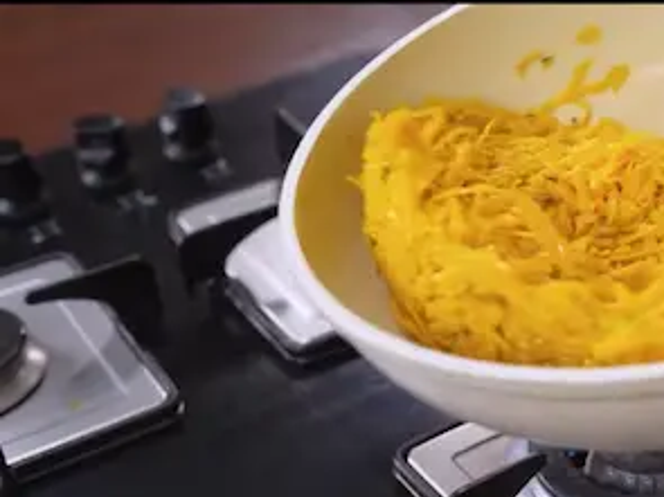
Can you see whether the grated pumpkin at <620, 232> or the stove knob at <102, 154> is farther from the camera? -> the stove knob
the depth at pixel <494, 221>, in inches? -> ~33 inches
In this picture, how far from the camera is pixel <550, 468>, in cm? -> ~86 centimeters
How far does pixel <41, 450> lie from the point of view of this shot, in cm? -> ~90 centimeters
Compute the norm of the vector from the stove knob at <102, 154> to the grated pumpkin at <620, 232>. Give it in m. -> ~0.35 meters
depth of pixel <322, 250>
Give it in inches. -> ~34 inches
